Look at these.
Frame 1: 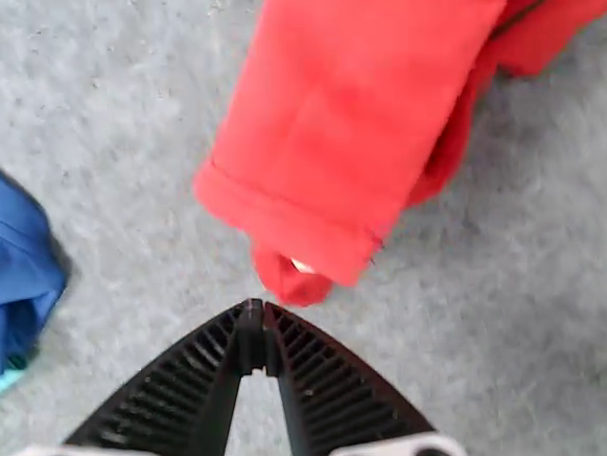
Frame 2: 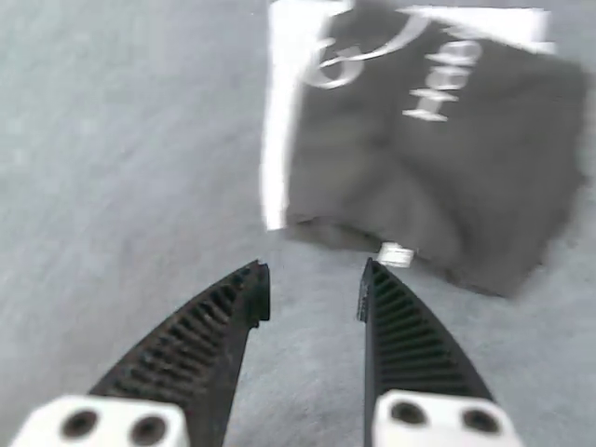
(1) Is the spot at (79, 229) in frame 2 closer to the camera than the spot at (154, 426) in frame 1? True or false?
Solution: false
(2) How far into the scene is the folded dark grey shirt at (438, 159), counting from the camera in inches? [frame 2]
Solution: 10.1 inches
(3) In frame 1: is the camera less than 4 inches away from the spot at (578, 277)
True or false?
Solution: false
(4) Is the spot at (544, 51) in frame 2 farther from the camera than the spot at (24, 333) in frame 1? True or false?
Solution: true
